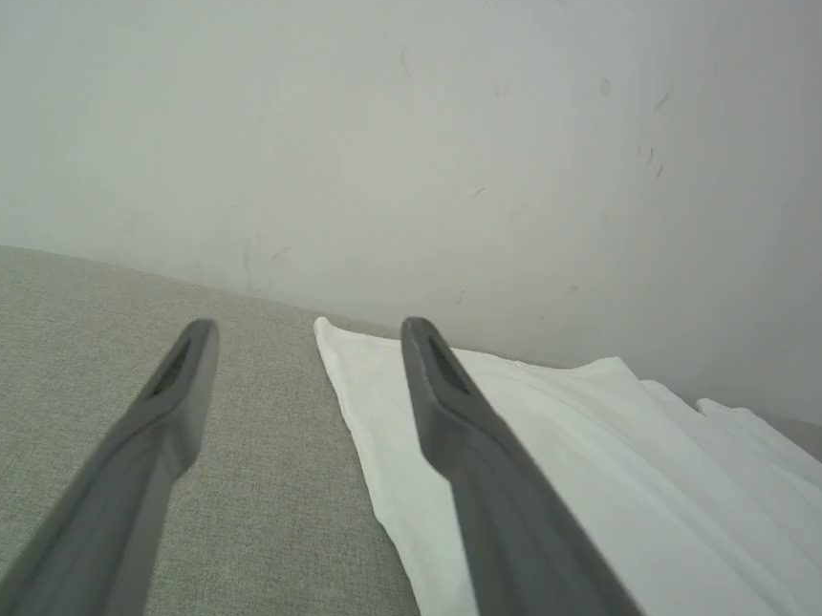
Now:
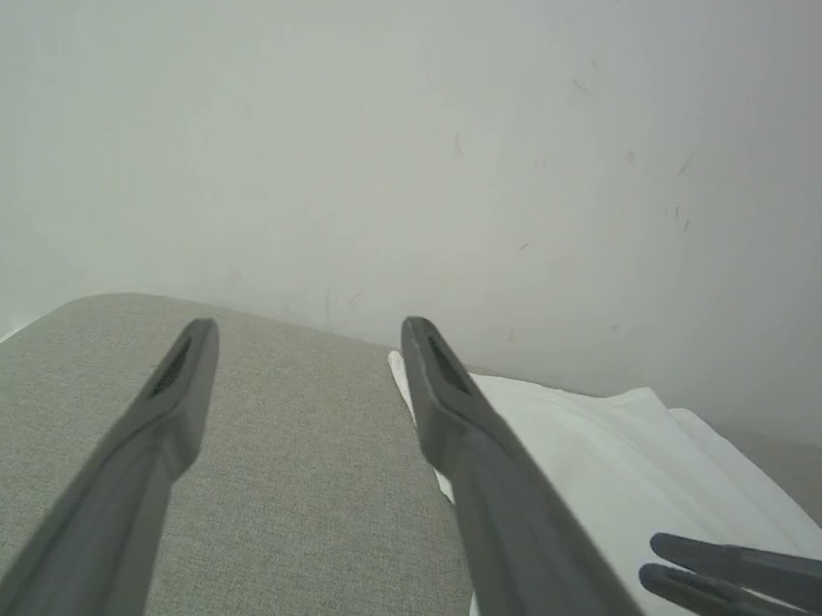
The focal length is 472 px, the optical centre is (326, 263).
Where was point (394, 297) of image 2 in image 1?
[324, 251]
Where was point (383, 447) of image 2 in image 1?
[297, 449]
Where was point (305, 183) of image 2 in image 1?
[214, 106]
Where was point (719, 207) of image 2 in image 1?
[695, 150]
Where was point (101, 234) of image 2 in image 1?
out of view
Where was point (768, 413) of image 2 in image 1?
[721, 377]
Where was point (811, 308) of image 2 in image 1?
[776, 267]
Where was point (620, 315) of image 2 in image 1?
[579, 273]
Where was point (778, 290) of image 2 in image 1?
[746, 247]
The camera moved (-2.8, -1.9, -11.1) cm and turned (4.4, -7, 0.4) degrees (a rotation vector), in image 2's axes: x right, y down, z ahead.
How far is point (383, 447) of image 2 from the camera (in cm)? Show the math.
Same point in image 1: (297, 449)
Lens distortion: small
With the camera's turn undone = (297, 449) rotated by (-4.4, 7, -0.4) degrees = (356, 492)
Shift in y = 492 − 447 = 45 px
Pixels from centre = 492 − 263 = 229 px
Depth = (focal length × move down − pixels from centre × move ahead) / shift = (472 × (-1.9) − 229 × (-11.1)) / 45 = (-896.8 − (-2541.9)) / 45 = 1645.1 / 45 = 36.6 cm
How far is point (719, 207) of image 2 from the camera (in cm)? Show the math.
Same point in image 1: (695, 150)
Lens distortion: too large to triangulate
Depth ≈ 55.5 cm
